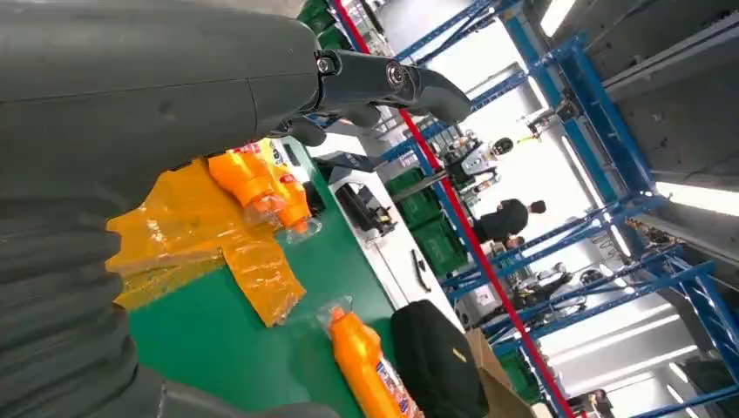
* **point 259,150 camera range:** 21.3 inches
